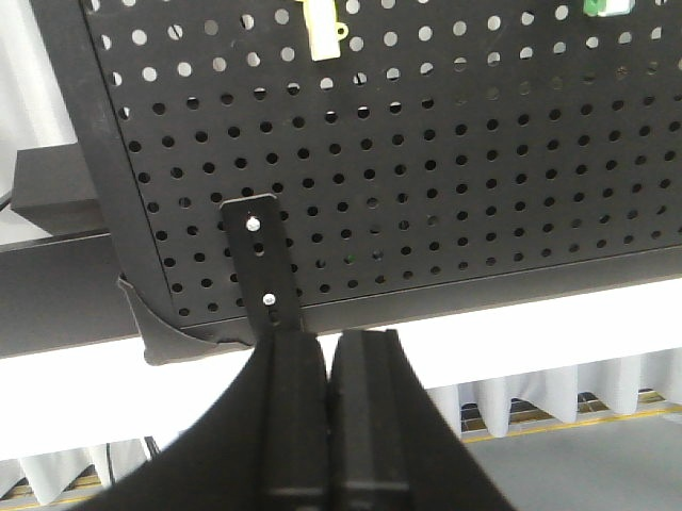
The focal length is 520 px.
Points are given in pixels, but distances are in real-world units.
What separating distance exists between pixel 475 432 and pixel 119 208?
47.20 inches

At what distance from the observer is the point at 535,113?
0.264 metres

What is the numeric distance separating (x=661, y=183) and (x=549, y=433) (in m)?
1.148

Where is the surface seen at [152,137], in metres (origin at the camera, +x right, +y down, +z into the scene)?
(-0.084, -0.046, 0.252)

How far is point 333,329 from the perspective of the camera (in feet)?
1.017

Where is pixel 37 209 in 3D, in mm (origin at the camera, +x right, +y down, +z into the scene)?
(-169, -14, 309)

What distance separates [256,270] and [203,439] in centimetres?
21.1

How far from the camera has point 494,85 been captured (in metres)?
0.256

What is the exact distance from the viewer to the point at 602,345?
30.2cm

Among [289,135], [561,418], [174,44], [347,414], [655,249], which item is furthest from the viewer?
[561,418]

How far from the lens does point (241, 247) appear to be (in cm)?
27.8

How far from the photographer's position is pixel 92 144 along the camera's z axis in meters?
0.250

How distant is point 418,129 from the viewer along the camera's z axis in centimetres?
26.2

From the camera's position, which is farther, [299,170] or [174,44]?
[299,170]

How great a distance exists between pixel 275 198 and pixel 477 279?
0.127m

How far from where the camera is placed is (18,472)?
50.19 inches

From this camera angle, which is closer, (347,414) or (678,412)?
(347,414)

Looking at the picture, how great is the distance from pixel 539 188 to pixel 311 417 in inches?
9.31

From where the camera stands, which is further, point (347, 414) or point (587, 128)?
point (587, 128)

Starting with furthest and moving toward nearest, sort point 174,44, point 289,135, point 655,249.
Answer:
1. point 655,249
2. point 289,135
3. point 174,44

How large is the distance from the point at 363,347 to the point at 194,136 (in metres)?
0.182

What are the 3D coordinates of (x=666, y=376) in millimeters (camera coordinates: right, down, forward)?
(807, 341, 1265)

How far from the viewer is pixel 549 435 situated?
4.124 ft
